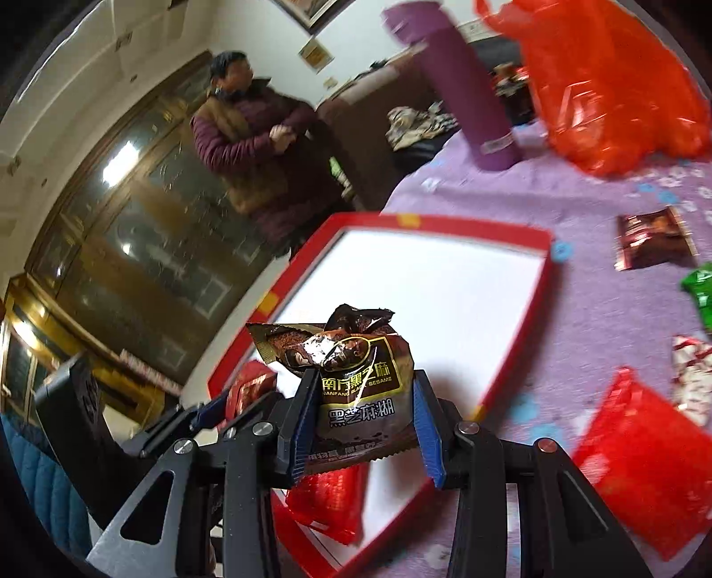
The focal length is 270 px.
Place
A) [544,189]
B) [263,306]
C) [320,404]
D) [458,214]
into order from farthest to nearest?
[263,306]
[458,214]
[544,189]
[320,404]

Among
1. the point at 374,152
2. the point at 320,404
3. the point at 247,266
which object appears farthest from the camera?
the point at 247,266

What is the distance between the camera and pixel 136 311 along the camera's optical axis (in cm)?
200.9

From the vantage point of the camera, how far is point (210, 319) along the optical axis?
2.550m

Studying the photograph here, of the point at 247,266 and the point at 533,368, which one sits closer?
the point at 533,368

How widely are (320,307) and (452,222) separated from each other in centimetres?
13.6

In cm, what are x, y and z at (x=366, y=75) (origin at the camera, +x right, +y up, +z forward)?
(1.9, 111.6, 97.6)

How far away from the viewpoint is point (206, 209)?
2328 mm

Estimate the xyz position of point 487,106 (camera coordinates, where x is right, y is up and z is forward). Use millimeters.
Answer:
(122, 196, 195)

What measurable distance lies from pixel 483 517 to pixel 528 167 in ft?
0.889

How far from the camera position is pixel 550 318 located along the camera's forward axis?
12.8 centimetres

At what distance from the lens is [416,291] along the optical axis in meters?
0.193

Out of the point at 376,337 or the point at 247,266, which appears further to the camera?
the point at 247,266

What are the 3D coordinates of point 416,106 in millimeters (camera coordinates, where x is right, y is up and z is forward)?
(289, 1077, 1172)

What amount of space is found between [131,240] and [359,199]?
2.280 meters

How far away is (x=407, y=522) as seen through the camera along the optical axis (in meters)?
0.106

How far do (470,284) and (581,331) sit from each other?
0.080m

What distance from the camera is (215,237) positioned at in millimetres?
2450

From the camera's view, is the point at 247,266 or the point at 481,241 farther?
the point at 247,266

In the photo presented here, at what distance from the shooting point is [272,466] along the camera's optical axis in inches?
2.43

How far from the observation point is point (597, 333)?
0.105 metres

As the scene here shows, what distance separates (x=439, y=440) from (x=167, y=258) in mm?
2891

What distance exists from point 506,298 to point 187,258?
286.3 cm
